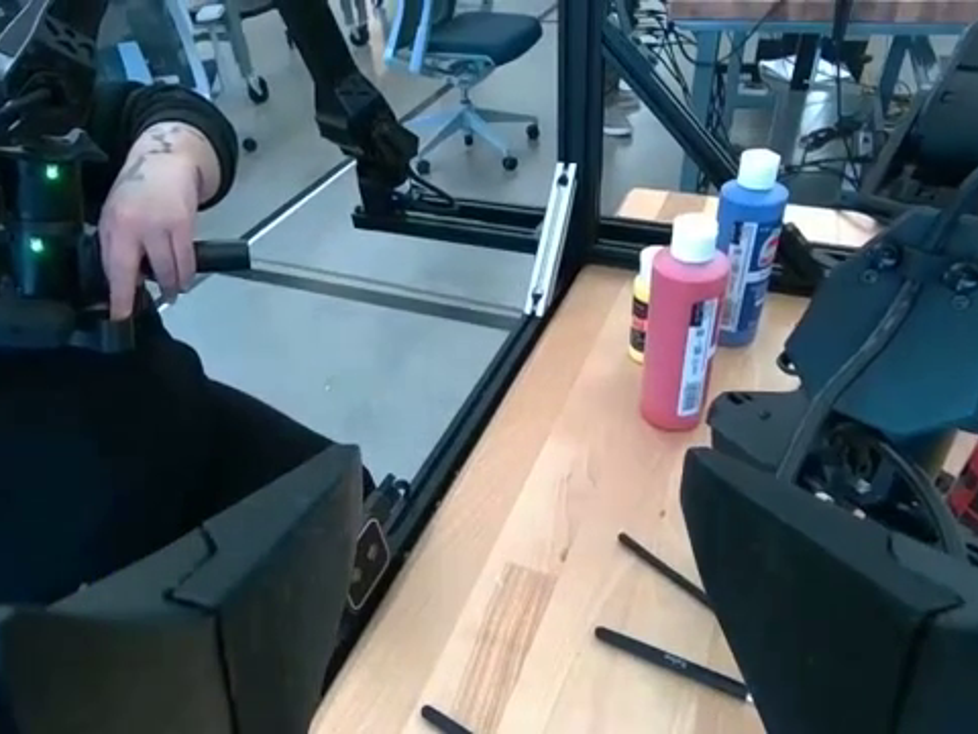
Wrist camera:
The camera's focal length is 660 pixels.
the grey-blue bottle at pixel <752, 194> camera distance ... 19.5 in.
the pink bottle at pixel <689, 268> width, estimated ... 1.8 in.
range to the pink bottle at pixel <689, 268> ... 16.7 in.
